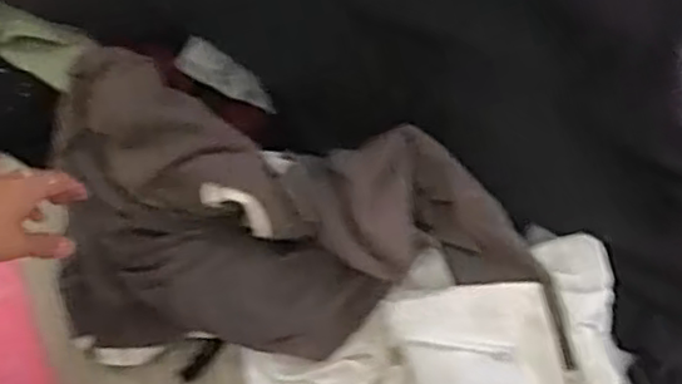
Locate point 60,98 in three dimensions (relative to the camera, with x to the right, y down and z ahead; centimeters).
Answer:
(-33.6, -11.2, 95.2)

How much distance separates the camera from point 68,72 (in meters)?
0.945

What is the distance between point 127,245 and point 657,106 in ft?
1.850

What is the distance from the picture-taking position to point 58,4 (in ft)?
2.944

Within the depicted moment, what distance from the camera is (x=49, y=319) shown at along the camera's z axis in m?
0.962

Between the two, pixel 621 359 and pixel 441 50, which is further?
pixel 621 359

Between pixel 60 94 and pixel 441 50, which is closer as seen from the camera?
pixel 441 50

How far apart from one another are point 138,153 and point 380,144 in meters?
0.260

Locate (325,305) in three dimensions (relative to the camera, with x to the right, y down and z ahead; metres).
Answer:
(-0.017, 0.120, 0.856)

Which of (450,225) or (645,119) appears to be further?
(450,225)

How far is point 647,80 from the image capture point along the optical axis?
2.675ft

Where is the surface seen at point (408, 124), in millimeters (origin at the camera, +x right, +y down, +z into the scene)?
(71, -71, 855)

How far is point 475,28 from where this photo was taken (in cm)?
82.5

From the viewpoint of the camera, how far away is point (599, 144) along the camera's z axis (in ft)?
2.771

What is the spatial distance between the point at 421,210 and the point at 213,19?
0.308 meters

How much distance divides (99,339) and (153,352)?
0.064 m

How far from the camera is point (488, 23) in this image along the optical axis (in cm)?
82.1

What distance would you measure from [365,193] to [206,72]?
218 millimetres

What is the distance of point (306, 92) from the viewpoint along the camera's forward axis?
2.896 feet

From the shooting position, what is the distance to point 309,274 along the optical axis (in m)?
0.854

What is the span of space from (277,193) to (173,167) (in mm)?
118
